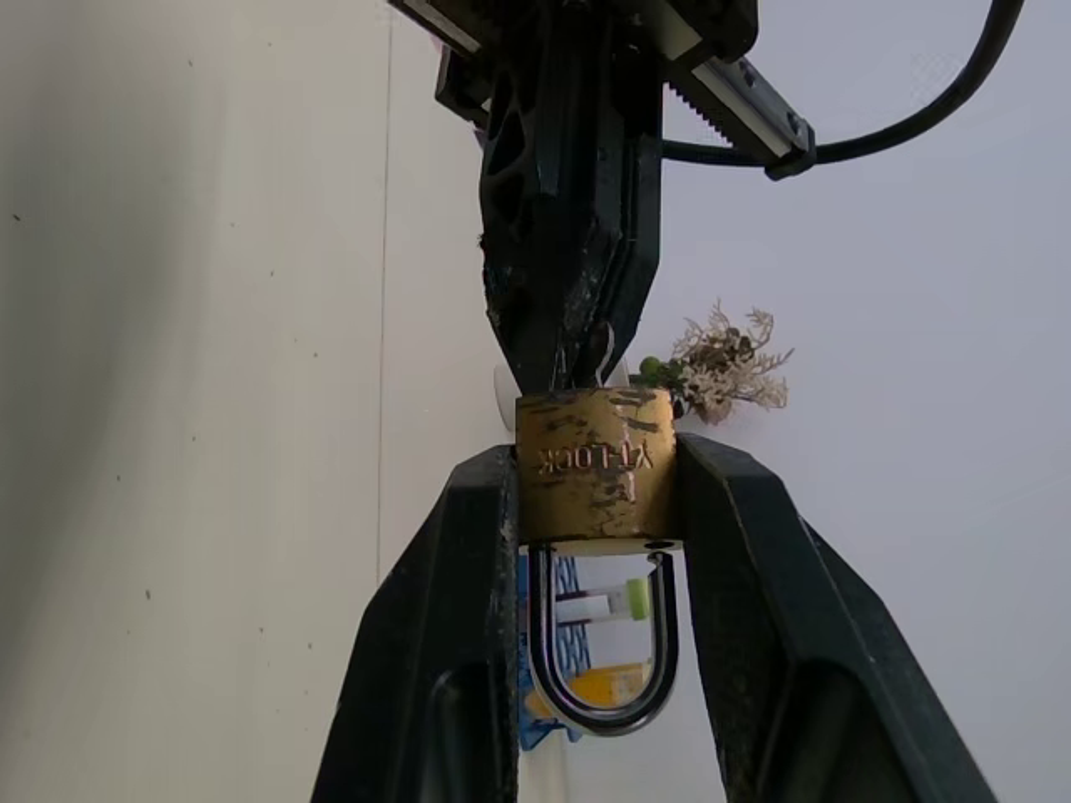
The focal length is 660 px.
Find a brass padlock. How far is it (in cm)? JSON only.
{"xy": [596, 469], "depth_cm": 9.3}
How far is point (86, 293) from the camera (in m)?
0.206
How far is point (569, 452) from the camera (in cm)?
9.5
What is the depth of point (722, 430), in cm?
71.7
